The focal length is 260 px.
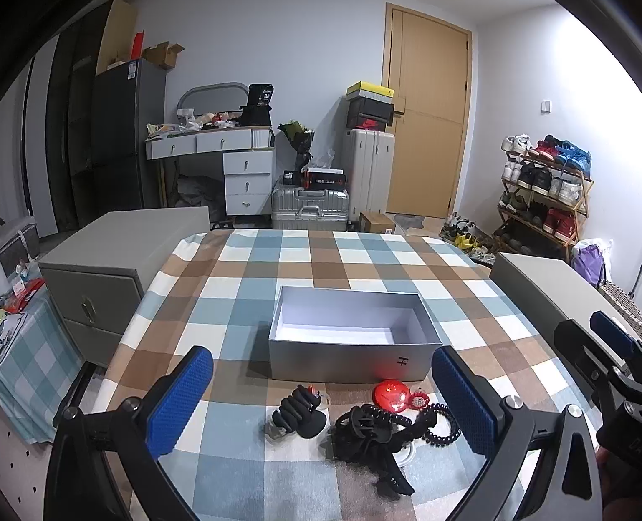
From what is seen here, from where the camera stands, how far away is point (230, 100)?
1684 mm

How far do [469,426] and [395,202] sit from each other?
96.57 inches

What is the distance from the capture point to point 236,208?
1.761 meters

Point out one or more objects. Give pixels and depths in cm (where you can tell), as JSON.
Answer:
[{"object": "checked cloth", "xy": [322, 258], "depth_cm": 53.2}, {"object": "black spiral hair tie", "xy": [441, 425]}, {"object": "red round badge", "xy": [390, 396], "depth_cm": 24.3}]

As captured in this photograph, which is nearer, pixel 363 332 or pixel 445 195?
pixel 363 332

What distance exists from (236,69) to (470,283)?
7.319 ft

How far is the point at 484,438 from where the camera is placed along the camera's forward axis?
0.174ft

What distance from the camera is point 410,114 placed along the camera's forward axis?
6.360 ft

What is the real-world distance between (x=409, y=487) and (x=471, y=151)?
8.881ft

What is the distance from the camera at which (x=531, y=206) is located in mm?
1218

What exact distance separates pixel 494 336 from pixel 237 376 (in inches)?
15.29

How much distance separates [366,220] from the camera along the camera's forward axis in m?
1.644

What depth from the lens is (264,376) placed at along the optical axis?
0.265m

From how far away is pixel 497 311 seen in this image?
398 mm

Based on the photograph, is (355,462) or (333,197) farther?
(333,197)

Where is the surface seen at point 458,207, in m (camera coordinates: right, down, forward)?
(1.416, -0.573, 2.362)

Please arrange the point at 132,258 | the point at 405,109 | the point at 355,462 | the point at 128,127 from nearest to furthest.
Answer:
the point at 355,462 < the point at 132,258 < the point at 128,127 < the point at 405,109

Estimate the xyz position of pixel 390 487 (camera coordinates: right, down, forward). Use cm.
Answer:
(6.1, 19.9, 15.4)
